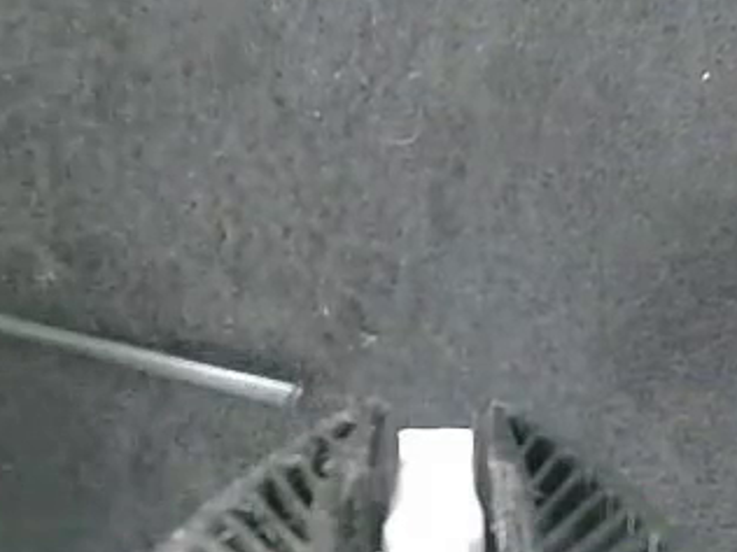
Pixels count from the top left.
At what distance from the camera does the small white plug at <439, 536> appear? A rough figure will do. Write numbers in words.
Five inches.
How far apart are the small white plug at <439, 536> and the spot at <5, 101> in real space, point to point? A rough figure will do. Write numbers in words.
Five inches.
the camera and the spot at <302, 208> less than 10 inches apart?
Yes.
